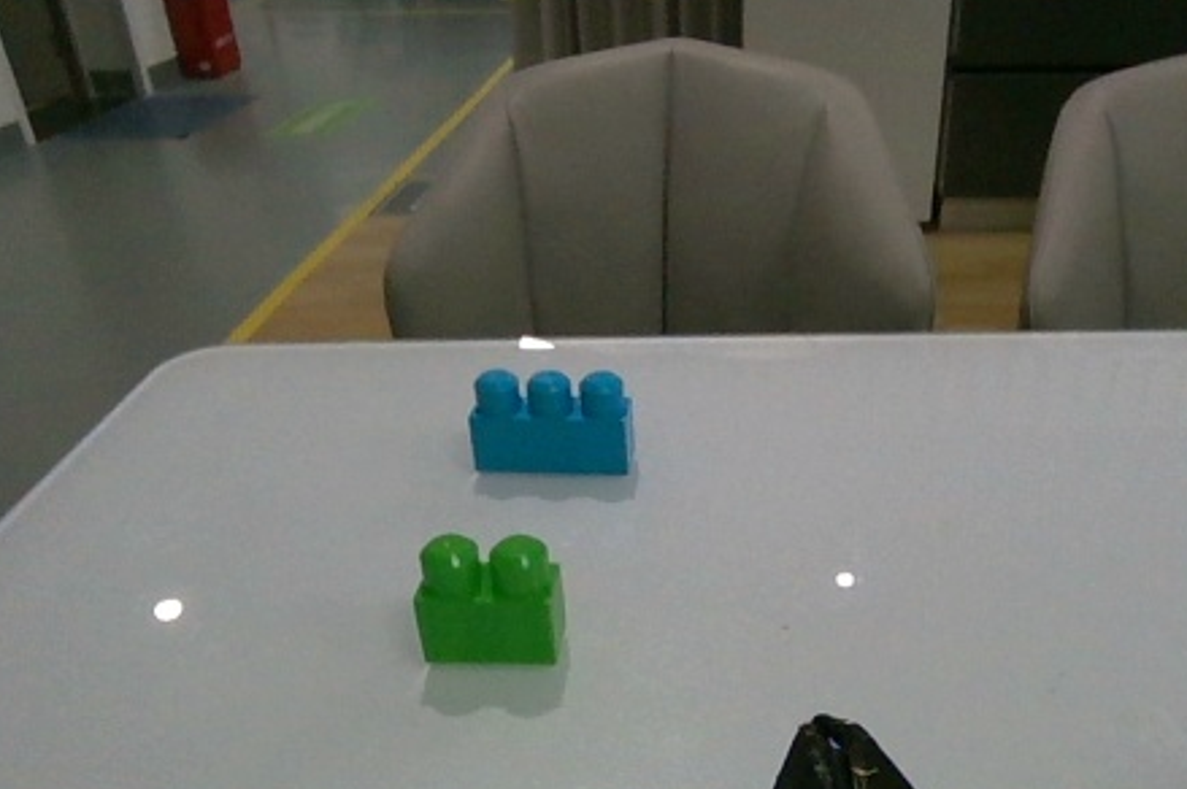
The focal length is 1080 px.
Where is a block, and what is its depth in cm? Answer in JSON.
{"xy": [547, 430], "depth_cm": 65.0}
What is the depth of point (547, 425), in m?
0.648
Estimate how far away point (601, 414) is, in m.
0.642
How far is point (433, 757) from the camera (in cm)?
47.0
